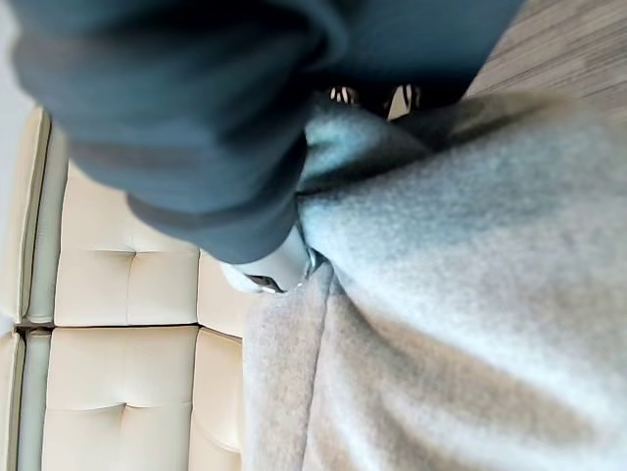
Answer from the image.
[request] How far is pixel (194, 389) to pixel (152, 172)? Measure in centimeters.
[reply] 86.2cm.
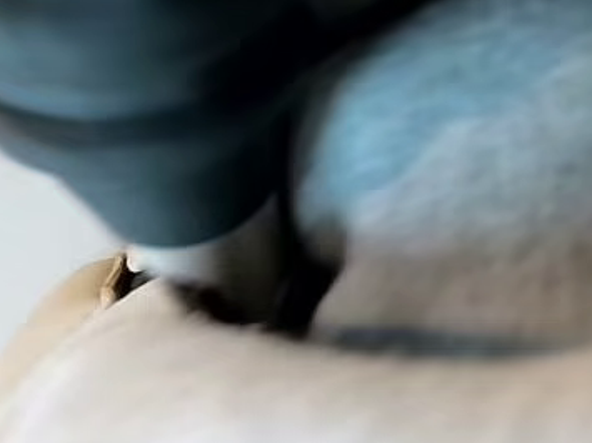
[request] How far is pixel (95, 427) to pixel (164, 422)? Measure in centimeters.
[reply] 1.0cm.
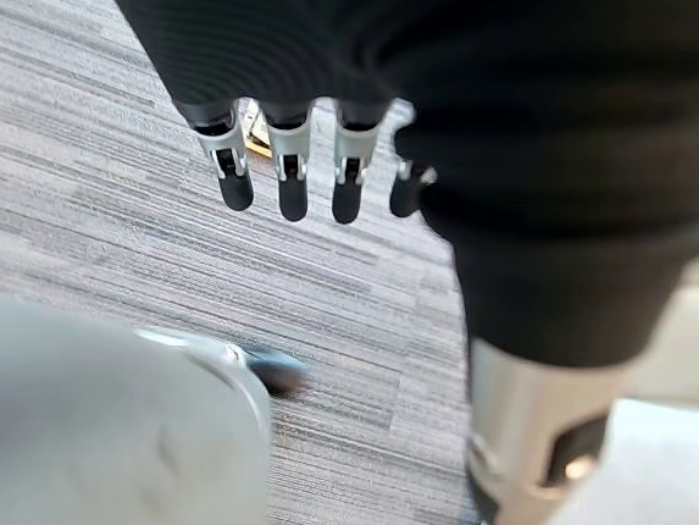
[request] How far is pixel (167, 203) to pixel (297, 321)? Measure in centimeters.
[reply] 26.2cm.
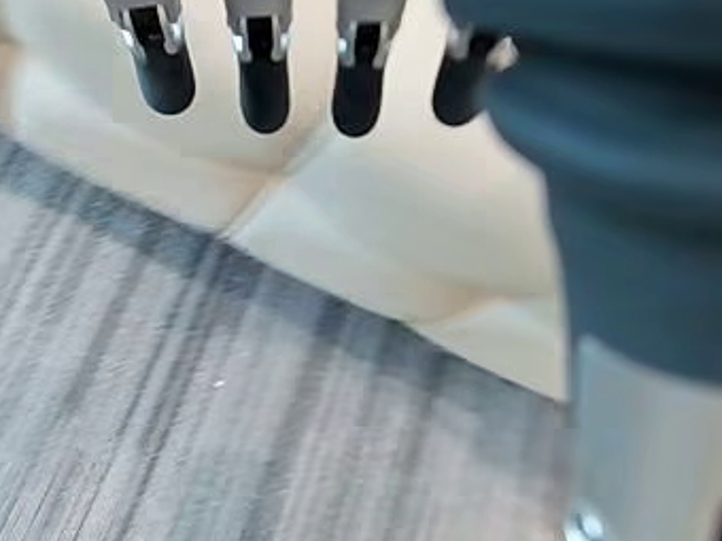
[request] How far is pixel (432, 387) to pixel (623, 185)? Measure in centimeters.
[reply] 64.3cm.
